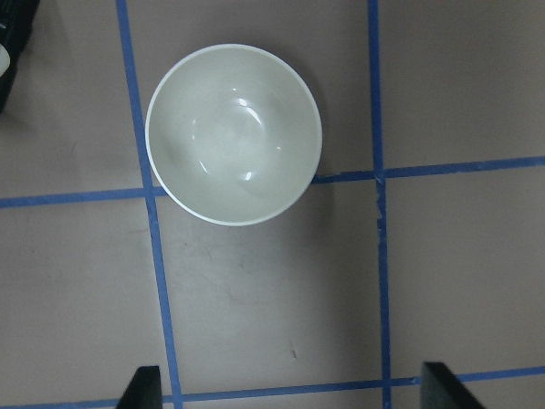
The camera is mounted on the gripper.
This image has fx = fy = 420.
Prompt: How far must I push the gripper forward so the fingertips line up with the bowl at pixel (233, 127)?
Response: Close to 11.2 in.

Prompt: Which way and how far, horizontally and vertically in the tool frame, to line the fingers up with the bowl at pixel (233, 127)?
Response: The alignment correction needed for the bowl at pixel (233, 127) in the tool frame is 1.5 in to the left and 4.8 in up.

